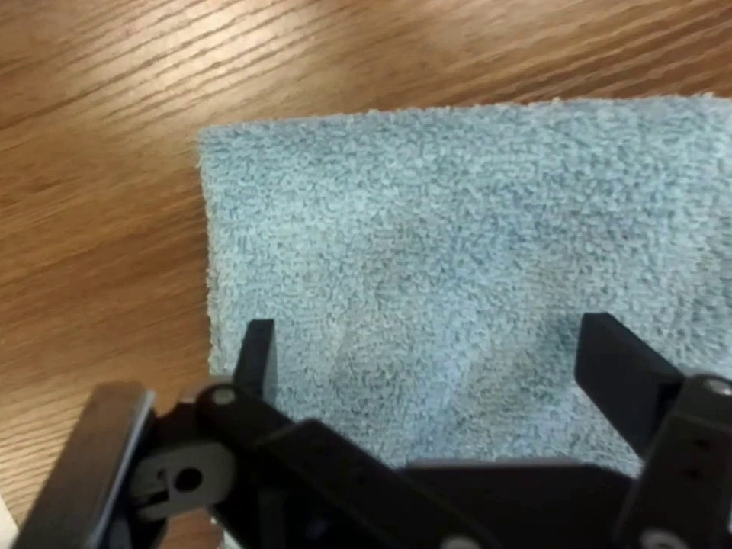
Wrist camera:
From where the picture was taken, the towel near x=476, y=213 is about 0.159 m away.
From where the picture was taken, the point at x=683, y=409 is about 0.104 m away.
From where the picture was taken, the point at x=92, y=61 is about 0.170 m away.
